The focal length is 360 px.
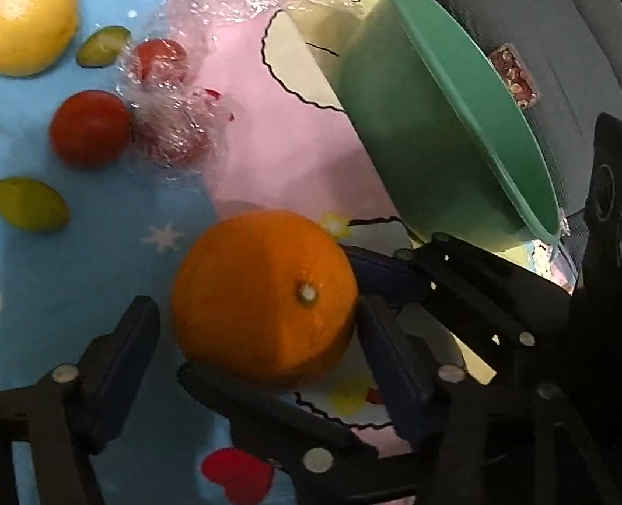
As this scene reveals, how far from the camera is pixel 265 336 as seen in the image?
0.097 m

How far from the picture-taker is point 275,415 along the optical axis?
0.084 meters

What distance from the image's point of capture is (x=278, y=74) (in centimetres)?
16.8

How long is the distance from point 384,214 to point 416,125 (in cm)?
4.4

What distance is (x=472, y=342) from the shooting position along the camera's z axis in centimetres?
13.1

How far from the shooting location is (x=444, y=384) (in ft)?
0.254

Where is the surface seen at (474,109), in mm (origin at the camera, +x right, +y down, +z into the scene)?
(154, -125, 287)

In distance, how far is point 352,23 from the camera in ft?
0.887

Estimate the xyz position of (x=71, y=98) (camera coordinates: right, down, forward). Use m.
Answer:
(-0.087, -0.055, 0.100)

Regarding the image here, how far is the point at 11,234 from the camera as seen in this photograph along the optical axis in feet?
0.313

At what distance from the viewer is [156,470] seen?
9.9cm

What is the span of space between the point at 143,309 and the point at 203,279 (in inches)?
0.86

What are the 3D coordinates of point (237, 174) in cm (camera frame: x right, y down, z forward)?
(-3.3, -3.5, 15.4)

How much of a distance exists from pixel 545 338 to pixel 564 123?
2.316 ft

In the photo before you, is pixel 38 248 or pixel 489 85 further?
pixel 489 85

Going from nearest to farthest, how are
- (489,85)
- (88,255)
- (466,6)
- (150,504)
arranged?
(150,504) → (88,255) → (489,85) → (466,6)

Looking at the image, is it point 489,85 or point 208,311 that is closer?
point 208,311

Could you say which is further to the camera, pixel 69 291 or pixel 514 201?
pixel 514 201

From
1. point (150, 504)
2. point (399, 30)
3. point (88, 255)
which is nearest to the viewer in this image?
point (150, 504)

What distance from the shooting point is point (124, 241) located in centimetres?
12.2

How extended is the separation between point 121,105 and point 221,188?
56mm

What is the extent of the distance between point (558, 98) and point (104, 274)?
814 mm

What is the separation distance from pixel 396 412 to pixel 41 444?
0.083 m
